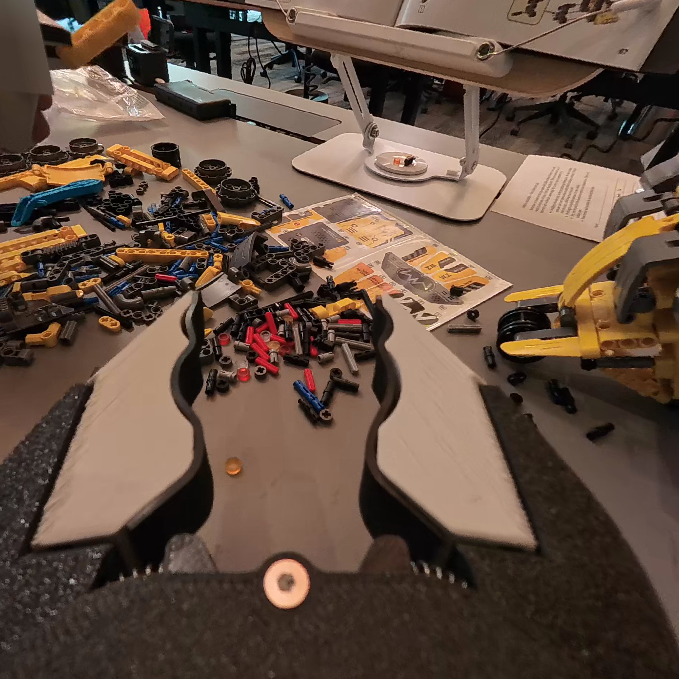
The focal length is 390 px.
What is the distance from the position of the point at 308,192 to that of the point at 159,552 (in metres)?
0.403

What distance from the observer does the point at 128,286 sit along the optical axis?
0.262m

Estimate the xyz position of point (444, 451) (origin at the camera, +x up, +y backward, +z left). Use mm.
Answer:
(-21, -79, -19)

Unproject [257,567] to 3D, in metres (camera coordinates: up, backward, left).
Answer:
(-0.094, -0.161, 0.035)

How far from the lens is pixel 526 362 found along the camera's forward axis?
0.886ft

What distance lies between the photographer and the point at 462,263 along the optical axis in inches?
13.76

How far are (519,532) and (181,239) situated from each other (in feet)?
1.035

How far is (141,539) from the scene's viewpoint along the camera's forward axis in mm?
60

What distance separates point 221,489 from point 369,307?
0.161 meters

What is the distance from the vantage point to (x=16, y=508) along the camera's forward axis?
59 millimetres

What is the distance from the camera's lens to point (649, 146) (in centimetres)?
326.7

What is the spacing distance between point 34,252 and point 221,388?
7.73 inches

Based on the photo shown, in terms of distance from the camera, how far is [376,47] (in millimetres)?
334

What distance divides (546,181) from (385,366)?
50.5cm

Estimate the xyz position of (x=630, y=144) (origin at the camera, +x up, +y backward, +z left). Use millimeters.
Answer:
(1518, -3303, -2206)

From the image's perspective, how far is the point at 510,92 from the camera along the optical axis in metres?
0.308

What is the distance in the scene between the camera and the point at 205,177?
395mm

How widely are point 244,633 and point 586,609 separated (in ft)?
0.151
